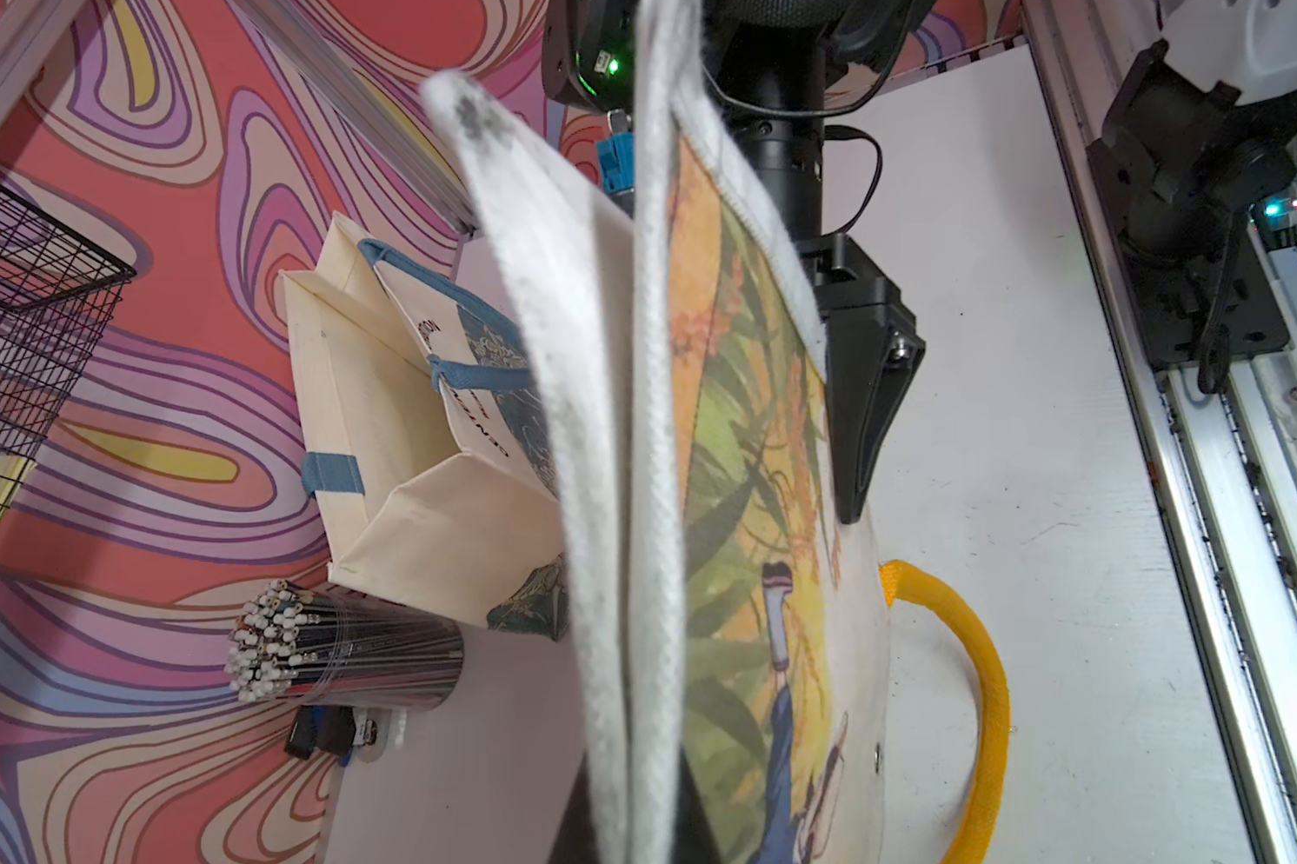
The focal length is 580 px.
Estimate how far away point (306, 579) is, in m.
0.631
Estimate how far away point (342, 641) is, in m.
0.471
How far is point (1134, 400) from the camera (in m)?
0.416
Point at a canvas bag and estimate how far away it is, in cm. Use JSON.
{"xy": [430, 478], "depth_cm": 35.7}
